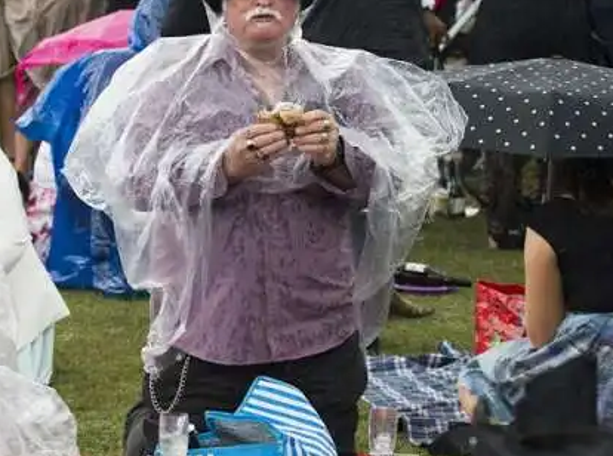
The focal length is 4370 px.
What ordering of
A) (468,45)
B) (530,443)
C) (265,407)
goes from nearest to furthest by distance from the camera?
1. (530,443)
2. (265,407)
3. (468,45)

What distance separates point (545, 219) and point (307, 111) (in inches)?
56.0

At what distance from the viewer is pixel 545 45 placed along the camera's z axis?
18.9 m

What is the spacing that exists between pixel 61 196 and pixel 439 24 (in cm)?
434

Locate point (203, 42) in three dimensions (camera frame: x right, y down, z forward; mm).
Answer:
(-258, -466, 10959)

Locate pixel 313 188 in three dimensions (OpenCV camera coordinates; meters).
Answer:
(0.02, -0.10, 10.81)

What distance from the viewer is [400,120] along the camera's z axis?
434 inches

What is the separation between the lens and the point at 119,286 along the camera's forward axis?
17.4 m

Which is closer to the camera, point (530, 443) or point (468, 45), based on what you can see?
point (530, 443)

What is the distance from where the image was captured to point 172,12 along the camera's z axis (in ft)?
54.0

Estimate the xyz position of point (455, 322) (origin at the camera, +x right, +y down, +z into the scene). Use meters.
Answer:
(0.56, 0.35, 16.46)

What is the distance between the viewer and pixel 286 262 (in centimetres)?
1078

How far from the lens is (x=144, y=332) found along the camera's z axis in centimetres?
1587

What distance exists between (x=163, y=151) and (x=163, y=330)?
0.50m

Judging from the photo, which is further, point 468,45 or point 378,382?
point 468,45

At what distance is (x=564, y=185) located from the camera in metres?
11.9

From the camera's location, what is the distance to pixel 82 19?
21.0 m

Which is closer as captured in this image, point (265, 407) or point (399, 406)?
point (265, 407)

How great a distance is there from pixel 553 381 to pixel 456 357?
23.7 ft

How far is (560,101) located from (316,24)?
2438mm

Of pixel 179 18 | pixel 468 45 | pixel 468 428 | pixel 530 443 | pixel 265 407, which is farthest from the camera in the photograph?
pixel 468 45

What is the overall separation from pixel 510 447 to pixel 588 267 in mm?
4939

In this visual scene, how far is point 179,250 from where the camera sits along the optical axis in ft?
35.5
